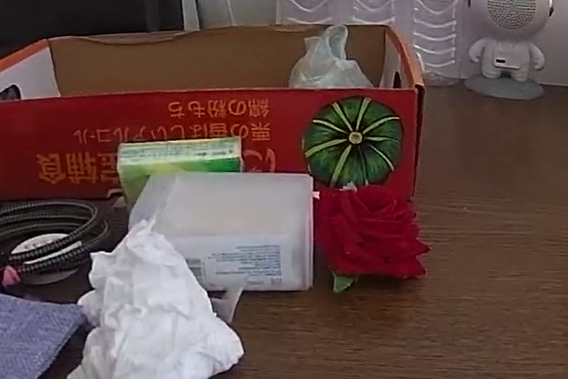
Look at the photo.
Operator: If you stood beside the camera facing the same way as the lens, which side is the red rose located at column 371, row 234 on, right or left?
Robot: right
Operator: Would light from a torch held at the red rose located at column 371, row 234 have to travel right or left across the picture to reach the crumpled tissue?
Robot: left
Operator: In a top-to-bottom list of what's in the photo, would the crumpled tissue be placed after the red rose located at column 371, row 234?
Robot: yes
